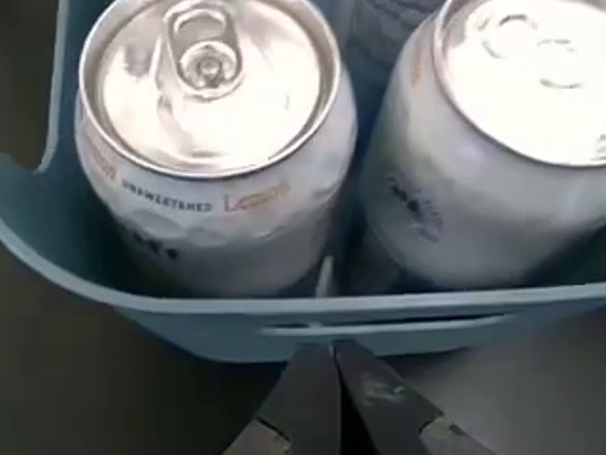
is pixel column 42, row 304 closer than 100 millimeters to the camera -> no
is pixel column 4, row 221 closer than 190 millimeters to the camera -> yes
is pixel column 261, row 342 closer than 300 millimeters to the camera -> yes
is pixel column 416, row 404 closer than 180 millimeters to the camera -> yes
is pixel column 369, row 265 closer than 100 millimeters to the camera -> no
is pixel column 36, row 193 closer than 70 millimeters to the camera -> no
